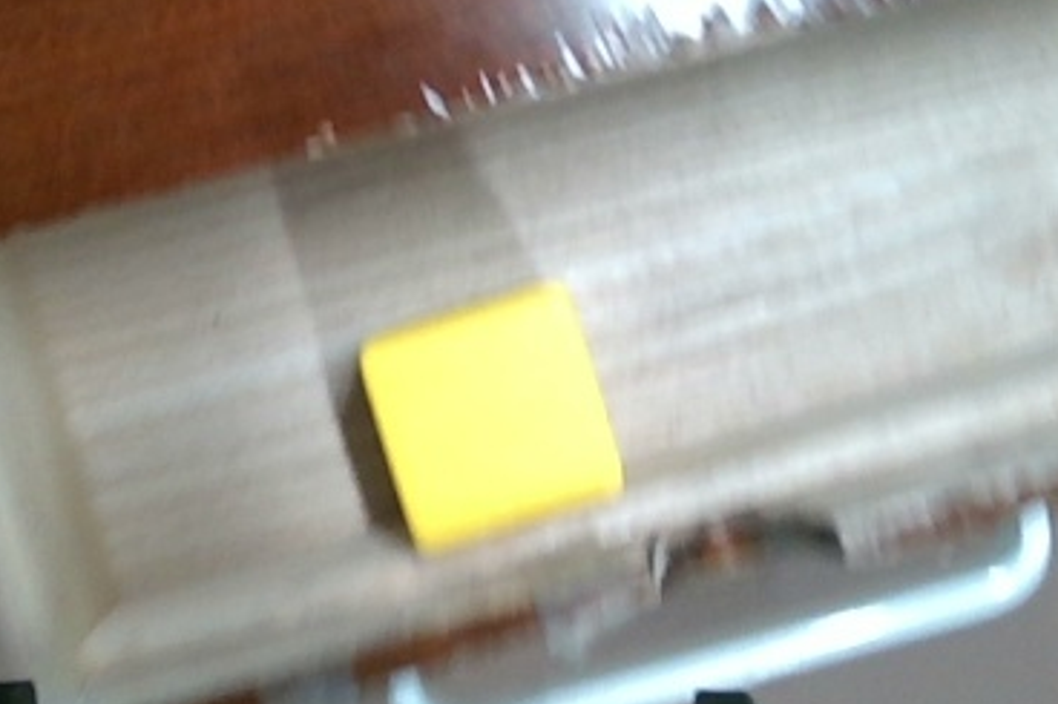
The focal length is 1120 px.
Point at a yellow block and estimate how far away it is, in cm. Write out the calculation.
Position in the image: (490, 415)
Endpoints: (458, 313), (524, 521)
Span in the image = sqrt((524 - 458)^2 + (521 - 313)^2) = 218 px
Physical span: about 4.9 cm
Depth = focal length * physical span / span in the image = 1120 * 4.9 / 218 = 25.2 cm
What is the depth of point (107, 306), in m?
0.292
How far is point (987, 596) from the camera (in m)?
0.267
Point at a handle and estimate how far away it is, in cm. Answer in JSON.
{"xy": [924, 596], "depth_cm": 27.0}
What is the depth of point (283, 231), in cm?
29.2
